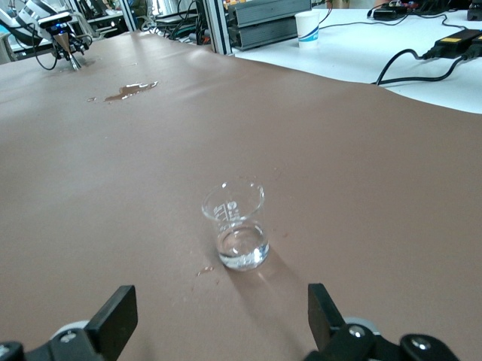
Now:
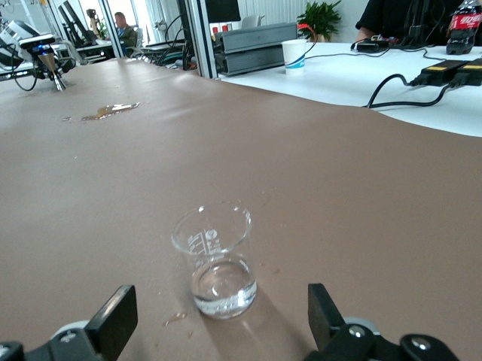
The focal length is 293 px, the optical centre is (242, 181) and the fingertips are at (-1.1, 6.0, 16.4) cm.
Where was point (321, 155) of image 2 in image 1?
[329, 133]
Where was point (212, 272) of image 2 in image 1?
[233, 235]
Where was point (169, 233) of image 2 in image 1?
[199, 204]
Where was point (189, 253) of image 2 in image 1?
[215, 219]
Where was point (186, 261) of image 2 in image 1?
[212, 226]
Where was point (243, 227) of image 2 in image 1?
[257, 199]
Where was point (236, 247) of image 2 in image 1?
[252, 215]
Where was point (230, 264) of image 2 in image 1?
[247, 229]
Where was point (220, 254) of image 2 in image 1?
[239, 221]
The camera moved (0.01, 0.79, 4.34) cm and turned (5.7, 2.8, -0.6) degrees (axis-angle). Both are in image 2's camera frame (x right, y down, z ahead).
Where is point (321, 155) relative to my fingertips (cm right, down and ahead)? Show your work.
Same point in image 1: (329, 133)
Lens distortion: small
Without the rotation = (329, 133) rotated by (-5.7, -2.8, 0.6) degrees = (313, 164)
Disparity in y = 164 - 155 = 9 px, too small to triangulate
Depth by eye ≈ 36.7 cm
Right of the camera = (x - centre x) × depth / focal length = (321 - 242) × 36.7 / 293 = 9.9 cm
Down from the camera = (y - centre y) × depth / focal length = (155 - 181) × 36.7 / 293 = -3.3 cm
Offset = (right, down, depth) - fingertips = (9.9, -3.3, 36.7) - (-1.1, 6.0, 16.4) = (11.0, -9.3, 20.3) cm
Would the fingertips close on that exact spot? no
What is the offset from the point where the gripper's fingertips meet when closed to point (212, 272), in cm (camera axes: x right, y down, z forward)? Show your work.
Same point in image 1: (233, 235)
Lens distortion: small
Without the rotation = (233, 235) rotated by (-5.7, -2.8, 0.6) degrees = (218, 266)
Disparity in x = 218 - 212 = 6 px, too small to triangulate
Depth by eye ≈ 20.8 cm
Right of the camera = (x - centre x) × depth / focal length = (212 - 242) × 20.8 / 293 = -2.1 cm
Down from the camera = (y - centre y) × depth / focal length = (272 - 181) × 20.8 / 293 = 6.5 cm
Offset = (right, down, depth) - fingertips = (-2.1, 6.5, 20.8) - (-1.1, 6.0, 16.4) = (-1.0, 0.5, 4.4) cm
Would the fingertips close on that exact spot? no
